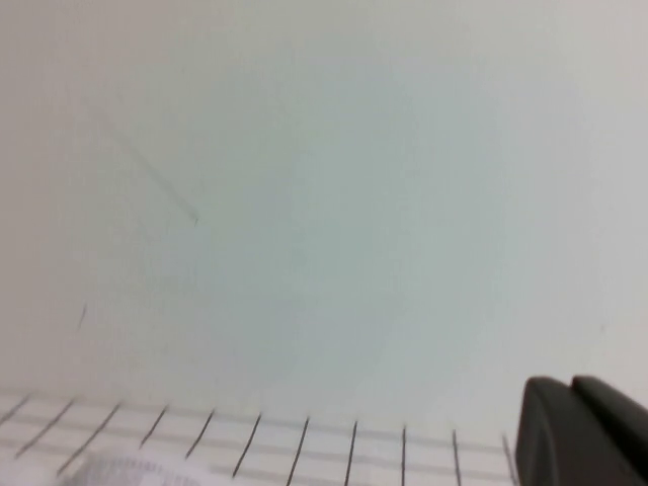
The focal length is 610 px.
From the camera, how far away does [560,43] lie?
0.483 m

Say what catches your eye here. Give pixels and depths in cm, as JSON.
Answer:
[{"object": "gridded cloth", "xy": [304, 444], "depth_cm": 55.6}, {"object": "book", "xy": [112, 472], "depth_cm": 43.5}]

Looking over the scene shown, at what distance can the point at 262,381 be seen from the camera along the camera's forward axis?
59.2 centimetres

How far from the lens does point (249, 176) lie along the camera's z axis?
54.0cm

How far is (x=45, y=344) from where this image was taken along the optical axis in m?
0.606

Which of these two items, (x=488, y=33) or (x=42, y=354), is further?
(x=42, y=354)

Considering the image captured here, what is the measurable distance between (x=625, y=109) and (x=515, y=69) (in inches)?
3.66

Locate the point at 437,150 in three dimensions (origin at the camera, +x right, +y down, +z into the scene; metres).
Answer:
(0.097, -0.089, 0.517)

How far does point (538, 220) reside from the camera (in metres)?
0.525

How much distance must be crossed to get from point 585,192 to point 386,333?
20.9 cm

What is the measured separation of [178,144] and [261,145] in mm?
74

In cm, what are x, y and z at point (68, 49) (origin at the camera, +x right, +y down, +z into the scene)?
(-21.6, -17.6, 52.7)

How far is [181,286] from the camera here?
575mm

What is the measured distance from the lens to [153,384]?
60.3 centimetres

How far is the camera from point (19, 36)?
0.528 meters

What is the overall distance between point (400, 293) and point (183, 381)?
228mm
